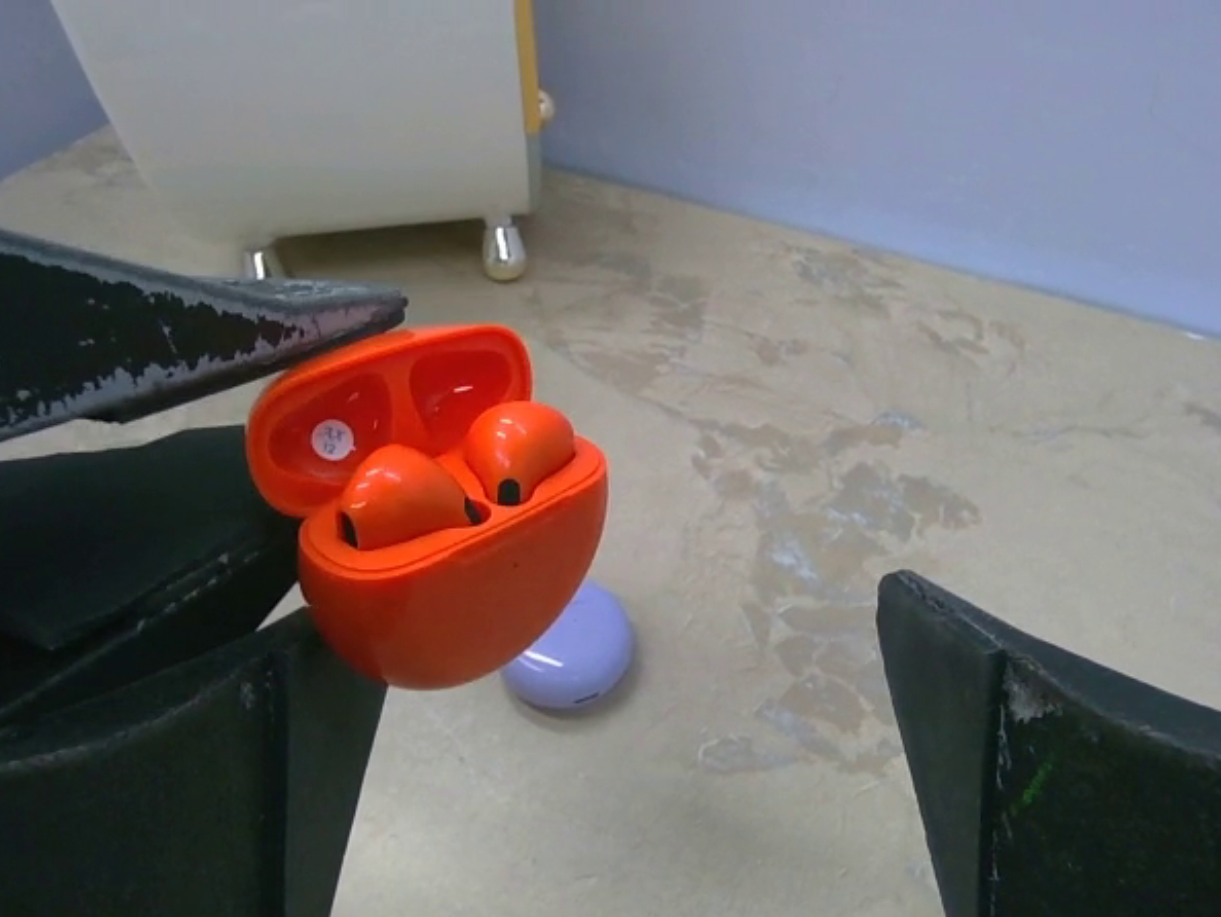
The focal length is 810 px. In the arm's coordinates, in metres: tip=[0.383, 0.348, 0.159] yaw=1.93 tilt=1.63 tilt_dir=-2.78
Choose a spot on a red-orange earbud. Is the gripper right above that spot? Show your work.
Red-orange earbud: pixel (521, 441)
Spot straight below the gripper: (630, 857)
Error right in the image ≈ -0.018 m
Error up in the image ≈ -0.003 m
Image right, in the arm's axes = (cos(yaw), sin(yaw)) = (cos(1.93), sin(1.93)) = (-0.352, 0.936)
Image up, in the arm's axes = (-sin(yaw), cos(yaw)) = (-0.936, -0.352)
Move = error right · image right + error up · image up = -0.018 · (-0.352, 0.936) + (-0.003) · (-0.936, -0.352) = (0.009, -0.016) m
Target = tip + move = (0.383, 0.348) + (0.009, -0.016) = (0.392, 0.332) m
Length of the move = √(0.009² + (-0.016)²) = 0.018 m
Lined up (within 0.02 m)? 0.018 < 0.02, so yes
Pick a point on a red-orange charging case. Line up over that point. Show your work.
Red-orange charging case: pixel (430, 611)
Spot straight below the gripper: (630, 857)
Error right in the image ≈ -0.028 m
Error up in the image ≈ -0.028 m, after correcting for the viewing angle (in raw pixels, the point is above the landing spot)
Image right, in the arm's axes = (cos(yaw), sin(yaw)) = (cos(1.93), sin(1.93)) = (-0.352, 0.936)
Image up, in the arm's axes = (-sin(yaw), cos(yaw)) = (-0.936, -0.352)
Move = error right · image right + error up · image up = -0.028 · (-0.352, 0.936) + (-0.028) · (-0.936, -0.352) = (0.036, -0.016) m
Target = tip + move = (0.383, 0.348) + (0.036, -0.016) = (0.419, 0.332) m
Length of the move = √(0.036² + (-0.016)²) = 0.039 m
Lined up to begin with (within 0.02 m)? 0.039 ≥ 0.02, so no
